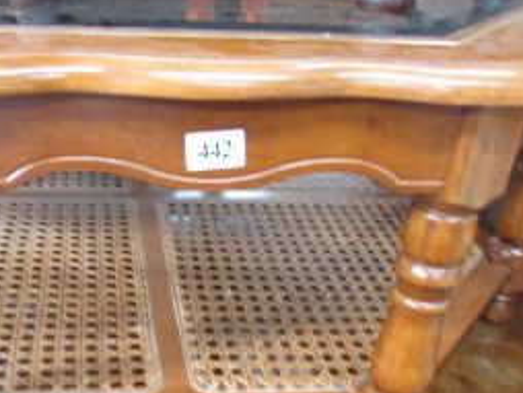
Relative to the camera, the white paper lot label at 215,151 sits at a depth of 75.6 cm.
From the look of it, the woven cane panel at 21,289 is 114.1 cm from the camera.
Relative to the camera, the spot at pixel 414,157 sits at a depth of 77.0 cm.
The distance separating the white paper lot label at 215,151 and the woven cane panel at 21,289 is roughly 45.4 cm.
Going straight from the spot at pixel 184,324 to the spot at pixel 194,361 covers 7.3 cm.
Comparing the spot at pixel 184,324 with the spot at pixel 427,132, the object at greater depth is the spot at pixel 184,324.
The z-distance from the camera to the spot at pixel 194,361 is 101.4 cm.
